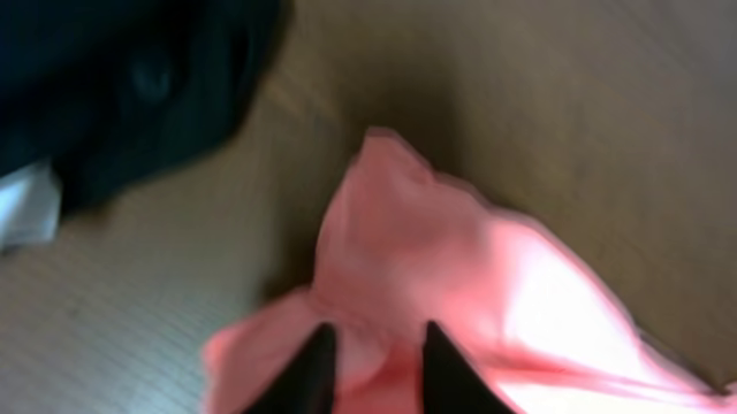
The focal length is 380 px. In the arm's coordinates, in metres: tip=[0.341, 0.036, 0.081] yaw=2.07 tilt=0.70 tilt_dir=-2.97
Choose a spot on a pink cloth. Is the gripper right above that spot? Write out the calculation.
Pink cloth: at (433, 257)
Spot straight below the gripper: (323, 314)
Error right in the image ≈ 0.052 m
Error up in the image ≈ 0.027 m
Image right, in the arm's axes = (cos(yaw), sin(yaw)) = (cos(2.07), sin(2.07)) = (-0.479, 0.878)
Image up, in the arm's axes = (-sin(yaw), cos(yaw)) = (-0.878, -0.479)
Move = error right × image right + error up × image up = 0.052 × (-0.479, 0.878) + 0.027 × (-0.878, -0.479) = (-0.049, 0.033) m
New position = tip + move = (0.341, 0.036) + (-0.049, 0.033) = (0.292, 0.069) m
Length of the move = √((-0.049)² + 0.033²) = 0.059 m
Lined up (within 0.02 m)? 0.059 ≥ 0.02, so no
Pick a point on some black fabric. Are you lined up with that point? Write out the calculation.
Black fabric: at (129, 73)
Spot straight below the gripper: (323, 314)
Error right in the image ≈ -0.077 m
Error up in the image ≈ 0.085 m
Image right, in the arm's axes = (cos(yaw), sin(yaw)) = (cos(2.07), sin(2.07)) = (-0.479, 0.878)
Image up, in the arm's axes = (-sin(yaw), cos(yaw)) = (-0.878, -0.479)
Move = error right × image right + error up × image up = -0.077 × (-0.479, 0.878) + 0.085 × (-0.878, -0.479) = (-0.038, -0.108) m
New position = tip + move = (0.341, 0.036) + (-0.038, -0.108) = (0.303, -0.072) m
Length of the move = √((-0.038)² + (-0.108)²) = 0.114 m
Lined up (within 0.02 m)? 0.114 ≥ 0.02, so no
